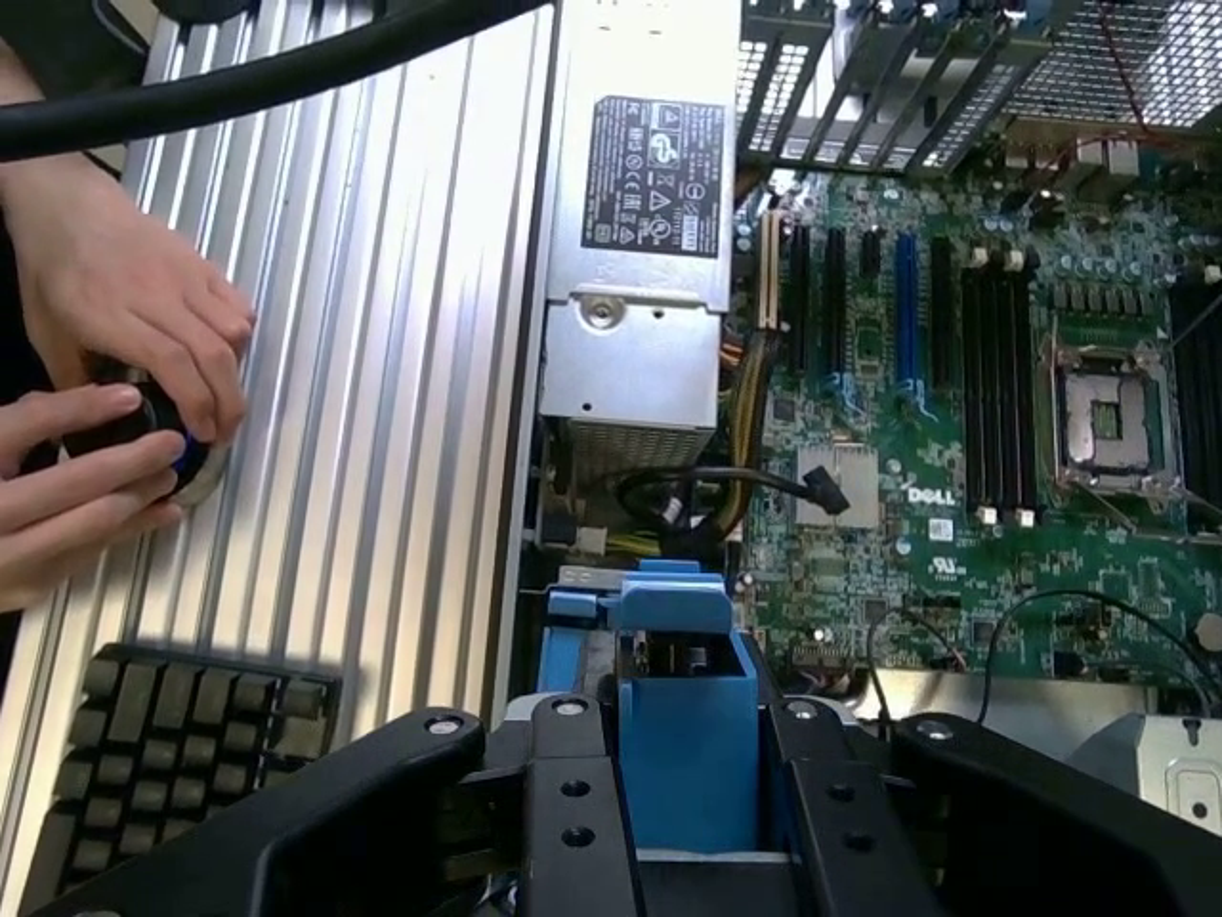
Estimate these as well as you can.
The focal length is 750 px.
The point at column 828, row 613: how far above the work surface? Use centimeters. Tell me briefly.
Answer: Its height is 1.6 cm.
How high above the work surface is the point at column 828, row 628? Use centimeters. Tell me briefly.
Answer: It's 1.7 cm up.
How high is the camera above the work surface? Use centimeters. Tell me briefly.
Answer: It's 42.3 cm up.
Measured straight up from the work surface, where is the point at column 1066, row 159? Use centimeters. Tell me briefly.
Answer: Its height is 3.2 cm.
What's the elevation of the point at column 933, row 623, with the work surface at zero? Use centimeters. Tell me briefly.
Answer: Its height is 1.5 cm.
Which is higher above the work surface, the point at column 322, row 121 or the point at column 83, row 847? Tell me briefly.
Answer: The point at column 83, row 847 is higher.
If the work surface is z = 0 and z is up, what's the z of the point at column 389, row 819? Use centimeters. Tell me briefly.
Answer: Its height is 32.5 cm.
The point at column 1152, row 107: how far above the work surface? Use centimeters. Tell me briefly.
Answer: It's 5.9 cm up.
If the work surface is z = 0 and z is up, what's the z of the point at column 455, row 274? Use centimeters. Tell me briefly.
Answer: Its height is 0.0 cm.
